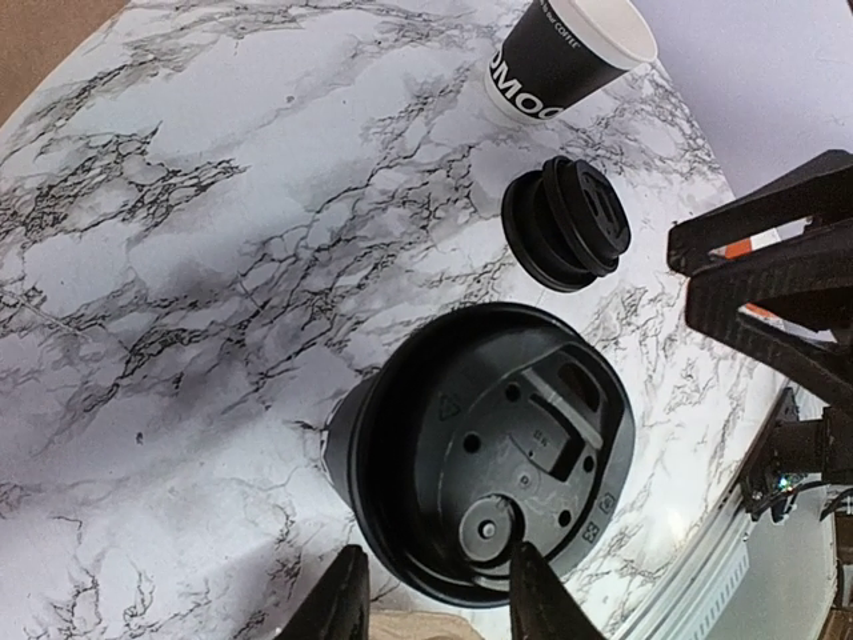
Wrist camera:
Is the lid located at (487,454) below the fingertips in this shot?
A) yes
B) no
B

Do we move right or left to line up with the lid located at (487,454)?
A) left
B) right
B

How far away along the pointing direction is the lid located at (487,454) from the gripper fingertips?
2.1 cm.

